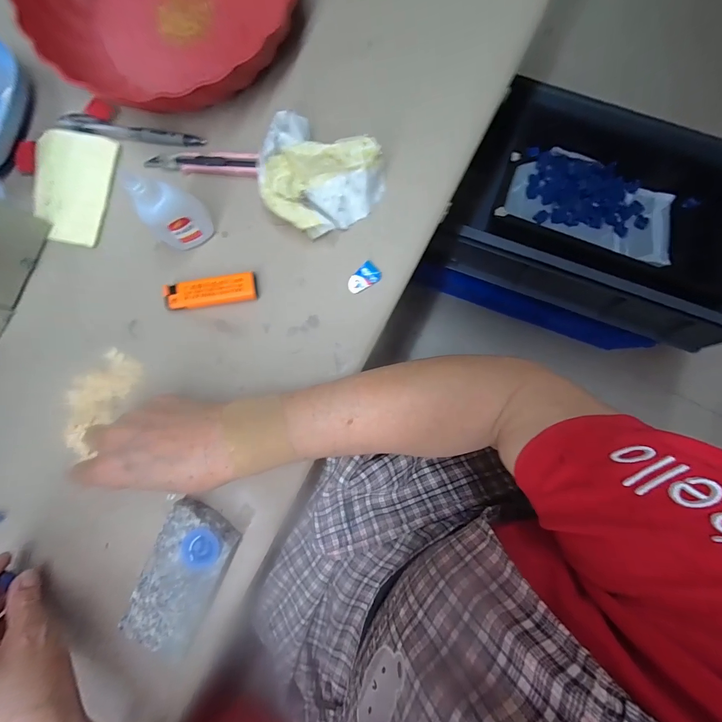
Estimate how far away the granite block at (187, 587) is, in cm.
29.4
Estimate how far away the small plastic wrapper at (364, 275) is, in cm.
31.2
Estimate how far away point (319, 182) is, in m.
0.277
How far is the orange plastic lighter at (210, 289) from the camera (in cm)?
31.0
